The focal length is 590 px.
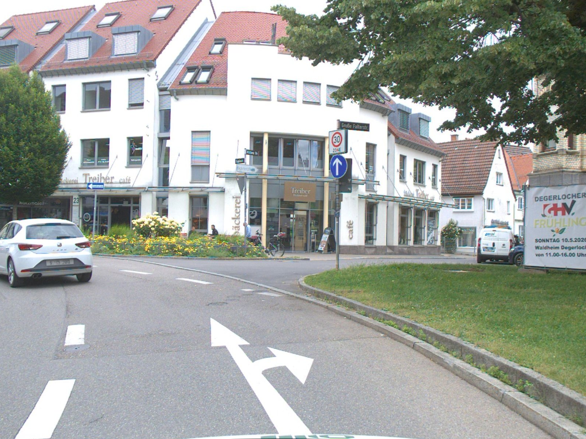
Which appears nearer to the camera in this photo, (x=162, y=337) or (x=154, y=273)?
(x=162, y=337)

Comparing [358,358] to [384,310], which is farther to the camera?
[384,310]

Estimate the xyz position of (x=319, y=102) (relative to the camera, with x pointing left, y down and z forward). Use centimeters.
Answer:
(-149, -625, 3317)

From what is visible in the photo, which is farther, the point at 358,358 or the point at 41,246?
the point at 41,246

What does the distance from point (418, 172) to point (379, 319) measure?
112ft

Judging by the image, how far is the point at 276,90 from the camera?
3228 centimetres

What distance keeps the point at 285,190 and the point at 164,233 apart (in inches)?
351

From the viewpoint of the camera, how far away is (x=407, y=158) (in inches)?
1557

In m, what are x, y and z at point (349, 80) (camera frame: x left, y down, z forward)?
(-0.97, -2.26, 10.09)

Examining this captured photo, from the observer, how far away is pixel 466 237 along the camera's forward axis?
171ft

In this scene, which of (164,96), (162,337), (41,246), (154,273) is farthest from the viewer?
(164,96)

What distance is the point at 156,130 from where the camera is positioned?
33.4m

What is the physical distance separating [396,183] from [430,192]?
19.3 feet

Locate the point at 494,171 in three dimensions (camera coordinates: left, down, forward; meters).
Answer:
(-16.76, -3.80, 49.62)

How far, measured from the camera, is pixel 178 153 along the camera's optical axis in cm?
3267

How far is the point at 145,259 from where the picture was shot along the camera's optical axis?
69.7 feet

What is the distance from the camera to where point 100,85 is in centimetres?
3477

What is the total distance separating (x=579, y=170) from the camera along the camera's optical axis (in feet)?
85.0

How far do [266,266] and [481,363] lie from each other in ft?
46.4

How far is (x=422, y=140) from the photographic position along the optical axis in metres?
42.4

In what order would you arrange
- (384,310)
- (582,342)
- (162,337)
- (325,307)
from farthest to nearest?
(325,307)
(384,310)
(162,337)
(582,342)

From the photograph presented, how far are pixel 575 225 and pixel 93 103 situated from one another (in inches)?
1185

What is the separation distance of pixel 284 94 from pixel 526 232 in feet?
67.9
